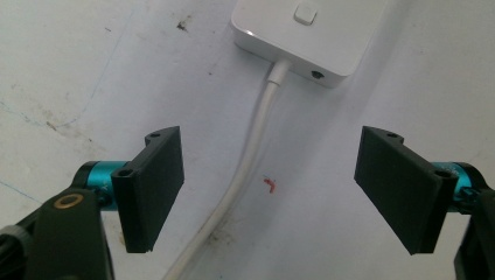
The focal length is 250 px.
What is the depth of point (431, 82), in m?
0.181
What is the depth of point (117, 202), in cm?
7.4
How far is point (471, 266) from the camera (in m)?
0.066
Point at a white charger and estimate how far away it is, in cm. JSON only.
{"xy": [313, 32], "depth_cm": 15.7}
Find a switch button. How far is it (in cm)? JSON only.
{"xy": [305, 14], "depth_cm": 15.7}
